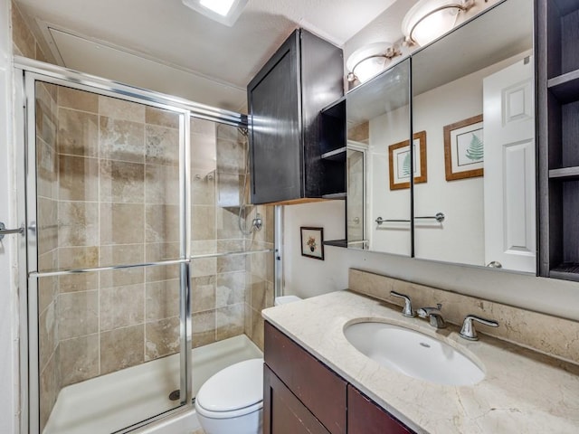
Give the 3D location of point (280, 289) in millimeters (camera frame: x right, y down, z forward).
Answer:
(-74, 565, 1867)

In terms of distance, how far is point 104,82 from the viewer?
130 cm

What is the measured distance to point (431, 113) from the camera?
35.6 inches

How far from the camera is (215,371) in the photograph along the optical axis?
202 cm

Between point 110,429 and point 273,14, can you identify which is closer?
point 273,14

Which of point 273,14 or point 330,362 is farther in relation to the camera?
point 273,14

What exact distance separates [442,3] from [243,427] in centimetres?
197

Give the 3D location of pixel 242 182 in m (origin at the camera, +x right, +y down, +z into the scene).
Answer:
(-0.42, -0.31, 2.16)

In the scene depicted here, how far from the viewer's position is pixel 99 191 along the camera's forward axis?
182 cm

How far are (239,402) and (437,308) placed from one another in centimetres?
102

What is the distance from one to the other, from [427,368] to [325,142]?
3.53 ft

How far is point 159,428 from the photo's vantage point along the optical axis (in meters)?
1.43

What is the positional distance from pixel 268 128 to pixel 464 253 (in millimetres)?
1171

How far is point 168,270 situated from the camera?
80.5 inches

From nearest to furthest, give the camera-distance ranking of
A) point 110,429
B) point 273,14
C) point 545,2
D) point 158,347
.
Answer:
point 545,2 → point 273,14 → point 110,429 → point 158,347

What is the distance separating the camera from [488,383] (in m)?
0.60

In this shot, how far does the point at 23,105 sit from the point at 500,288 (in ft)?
7.11

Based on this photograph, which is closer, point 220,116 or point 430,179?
point 430,179

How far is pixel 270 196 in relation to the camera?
1439mm

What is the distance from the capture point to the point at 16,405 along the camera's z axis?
112 centimetres

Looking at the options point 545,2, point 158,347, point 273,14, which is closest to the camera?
point 545,2

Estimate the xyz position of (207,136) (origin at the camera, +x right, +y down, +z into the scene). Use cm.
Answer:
(-69, -68, 203)

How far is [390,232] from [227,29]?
1.35 m
